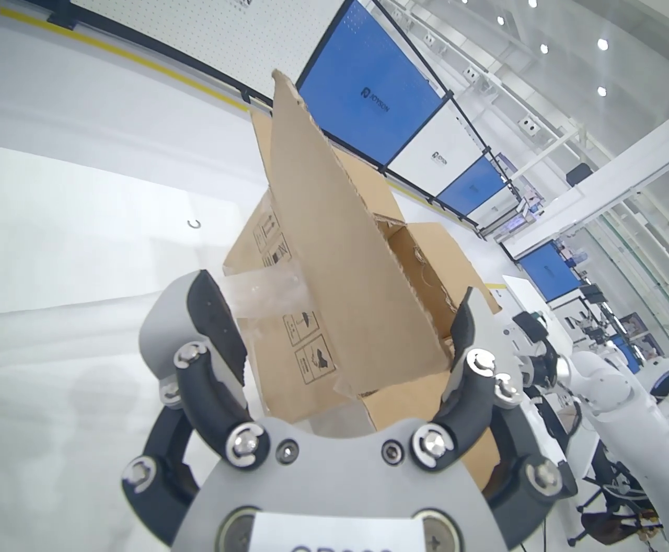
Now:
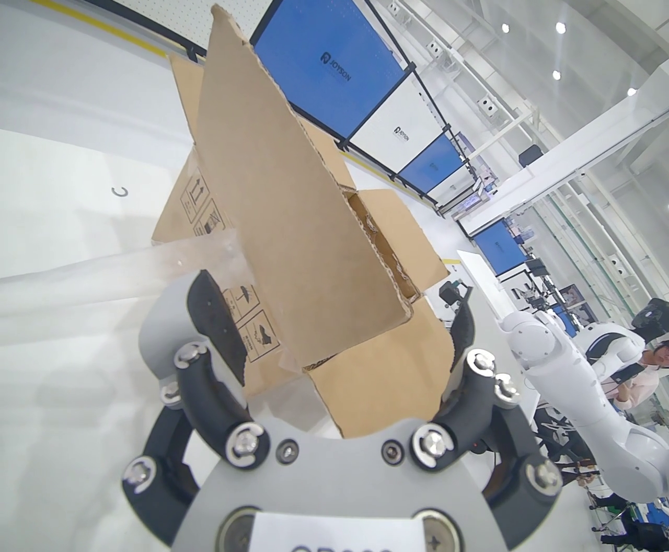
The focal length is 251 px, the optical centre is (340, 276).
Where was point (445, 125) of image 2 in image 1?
[485, 148]
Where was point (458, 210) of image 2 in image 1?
[501, 232]
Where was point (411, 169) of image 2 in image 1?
[450, 191]
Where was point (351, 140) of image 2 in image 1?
[389, 166]
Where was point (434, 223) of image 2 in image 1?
[475, 246]
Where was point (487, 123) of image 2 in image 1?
[529, 143]
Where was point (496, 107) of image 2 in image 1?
[538, 126]
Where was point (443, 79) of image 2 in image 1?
[481, 102]
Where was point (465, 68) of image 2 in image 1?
[504, 90]
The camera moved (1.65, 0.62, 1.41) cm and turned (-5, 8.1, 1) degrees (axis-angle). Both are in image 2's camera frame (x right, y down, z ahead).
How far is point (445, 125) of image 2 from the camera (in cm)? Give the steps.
Same point in image 1: (485, 148)
Lens distortion: small
Without the rotation = (485, 148) rotated by (5, -8.1, -1) degrees = (444, 127)
Parallax in y = 127 - 125 = 2 px, too small to triangulate
Estimated depth ~ 339.3 cm
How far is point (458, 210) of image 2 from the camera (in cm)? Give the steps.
Same point in image 1: (501, 232)
Lens distortion: small
Without the rotation = (501, 232) rotated by (5, -8.1, -1) degrees = (456, 211)
Parallax in x = 456 - 458 = -2 px, too small to triangulate
Estimated depth ~ 557.7 cm
